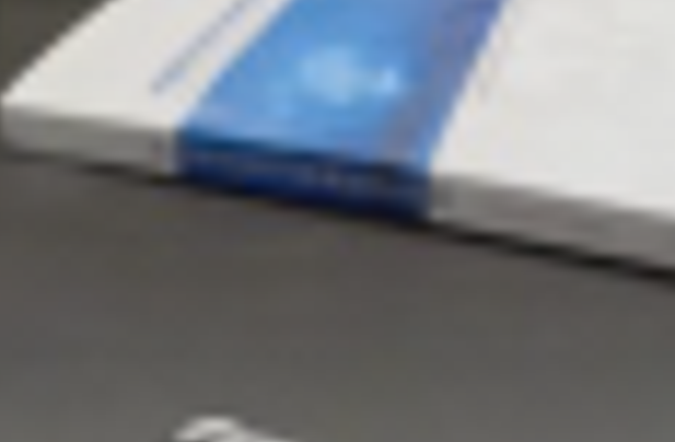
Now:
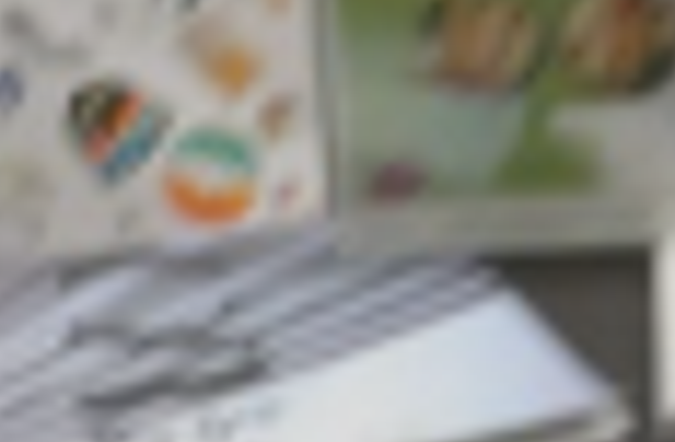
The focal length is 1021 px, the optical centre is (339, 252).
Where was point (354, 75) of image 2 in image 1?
out of view
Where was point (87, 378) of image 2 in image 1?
out of view
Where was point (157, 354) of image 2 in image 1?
out of view
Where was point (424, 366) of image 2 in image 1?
out of view
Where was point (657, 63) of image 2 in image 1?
out of view
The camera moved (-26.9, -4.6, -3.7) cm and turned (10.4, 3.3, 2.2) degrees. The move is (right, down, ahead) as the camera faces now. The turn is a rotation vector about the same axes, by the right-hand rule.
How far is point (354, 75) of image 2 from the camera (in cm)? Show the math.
Same point in image 1: out of view, so can't triangulate
Depth ≈ 49.5 cm
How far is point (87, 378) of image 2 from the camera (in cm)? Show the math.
Same point in image 1: out of view, so can't triangulate
Depth ≈ 42.6 cm
